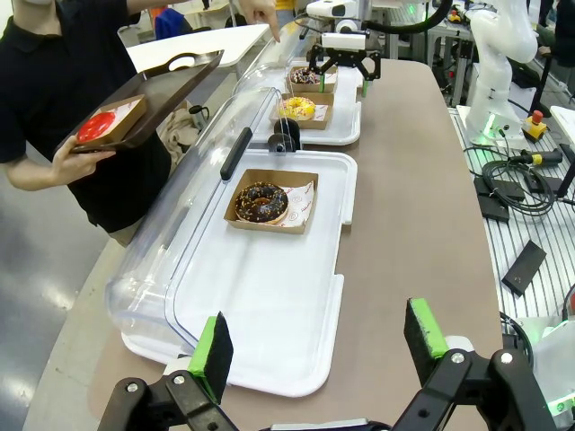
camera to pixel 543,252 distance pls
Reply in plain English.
Along the camera's viewing axis, pixel 543,252 is 59.0 cm out.
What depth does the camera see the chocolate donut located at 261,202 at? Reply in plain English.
The distance between the lens and the chocolate donut located at 261,202 is 56.1 cm.
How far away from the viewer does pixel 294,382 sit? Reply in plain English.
The z-distance from the camera to pixel 294,382 is 36.9 cm.
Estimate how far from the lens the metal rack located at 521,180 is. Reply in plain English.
In camera coordinates, the metal rack located at 521,180 has a depth of 76.3 cm.
